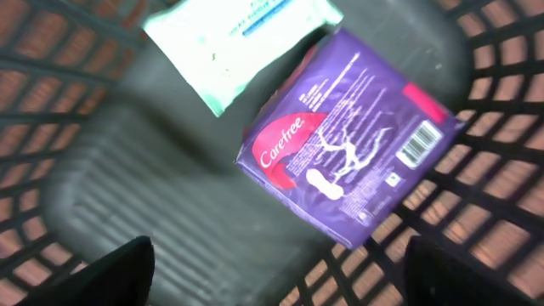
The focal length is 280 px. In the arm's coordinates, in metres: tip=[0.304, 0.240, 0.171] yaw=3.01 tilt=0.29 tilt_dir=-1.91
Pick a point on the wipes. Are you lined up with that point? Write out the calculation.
Wipes: at (242, 38)
Where the gripper would land: (263, 179)
Error right in the image ≈ -0.015 m
Error up in the image ≈ 0.102 m
Image right, in the arm's axes = (cos(yaw), sin(yaw)) = (cos(3.01), sin(3.01)) = (-0.991, 0.131)
Image up, in the arm's axes = (-sin(yaw), cos(yaw)) = (-0.131, -0.991)
Move = error right * image right + error up * image up = -0.015 * (-0.991, 0.131) + 0.102 * (-0.131, -0.991) = (0.002, -0.103) m
Target = tip + move = (0.304, 0.240) + (0.002, -0.103) = (0.306, 0.137) m
Distance to move = sqrt(0.002^2 + (-0.103)^2) = 0.103 m
Lined up (within 0.02 m)? 0.103 >= 0.02, so no
